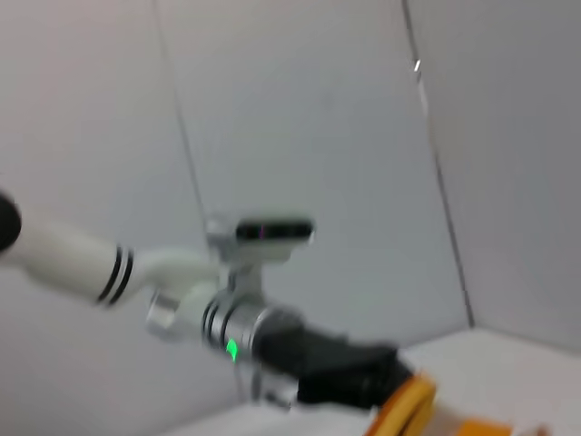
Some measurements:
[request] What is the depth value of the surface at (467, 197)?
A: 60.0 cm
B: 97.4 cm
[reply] B
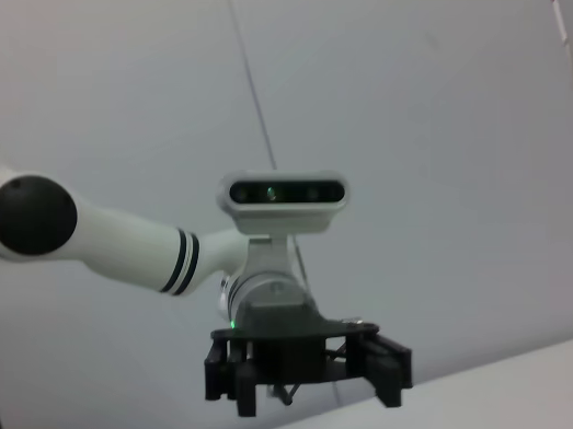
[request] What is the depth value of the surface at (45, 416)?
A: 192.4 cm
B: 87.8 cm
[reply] B
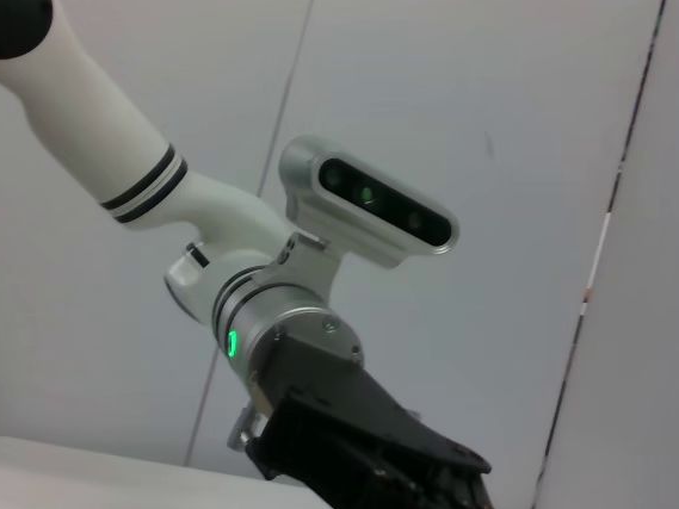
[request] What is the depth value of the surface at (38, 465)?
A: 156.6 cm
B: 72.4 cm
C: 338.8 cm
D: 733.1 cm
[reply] B
